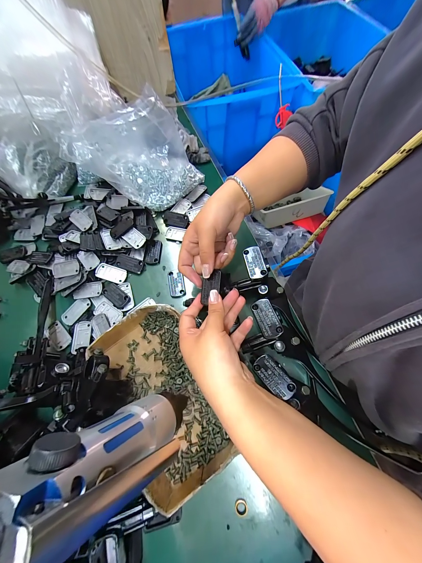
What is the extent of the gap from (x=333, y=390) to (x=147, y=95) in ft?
1.541

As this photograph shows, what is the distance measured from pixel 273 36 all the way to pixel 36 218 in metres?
1.061

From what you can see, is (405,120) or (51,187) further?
(51,187)

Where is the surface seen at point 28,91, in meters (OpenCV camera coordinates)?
(-0.346, -0.359, 0.385)

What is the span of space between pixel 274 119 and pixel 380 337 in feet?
2.546

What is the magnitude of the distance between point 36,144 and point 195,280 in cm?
46.5

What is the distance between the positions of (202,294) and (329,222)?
189 millimetres

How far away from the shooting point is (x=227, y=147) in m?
0.715

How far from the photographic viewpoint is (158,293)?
1.193 feet

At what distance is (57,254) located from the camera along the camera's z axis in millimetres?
385

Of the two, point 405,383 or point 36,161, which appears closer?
point 405,383

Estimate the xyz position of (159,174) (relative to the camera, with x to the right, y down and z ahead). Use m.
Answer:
(-0.106, -0.218, 0.414)

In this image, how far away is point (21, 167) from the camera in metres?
0.408

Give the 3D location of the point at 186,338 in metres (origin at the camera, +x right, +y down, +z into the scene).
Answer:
(-0.030, 0.069, 0.247)

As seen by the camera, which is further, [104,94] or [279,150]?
[104,94]

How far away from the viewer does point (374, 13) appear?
2.911 ft

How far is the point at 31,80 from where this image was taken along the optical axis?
14.68 inches

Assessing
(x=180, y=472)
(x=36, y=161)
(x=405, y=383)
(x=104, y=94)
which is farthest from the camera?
(x=36, y=161)

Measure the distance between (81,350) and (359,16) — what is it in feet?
5.357

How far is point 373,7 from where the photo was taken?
0.867m

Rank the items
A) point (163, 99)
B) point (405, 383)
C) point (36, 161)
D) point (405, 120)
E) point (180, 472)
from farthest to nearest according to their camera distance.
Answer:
point (163, 99), point (36, 161), point (180, 472), point (405, 120), point (405, 383)

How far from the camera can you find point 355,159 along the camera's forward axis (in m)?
0.231

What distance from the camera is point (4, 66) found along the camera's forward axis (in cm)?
35.1
